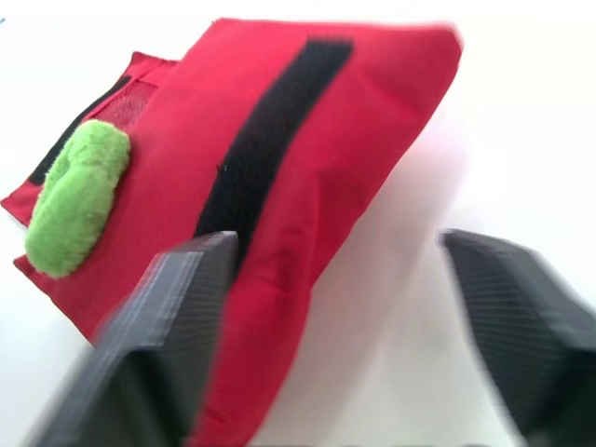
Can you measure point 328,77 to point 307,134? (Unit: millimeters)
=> approx. 26mm
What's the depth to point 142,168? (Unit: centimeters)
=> approx. 16.2cm
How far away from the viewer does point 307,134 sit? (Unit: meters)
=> approx. 0.130m
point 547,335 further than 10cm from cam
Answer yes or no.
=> no
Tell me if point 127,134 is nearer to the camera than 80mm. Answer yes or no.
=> no
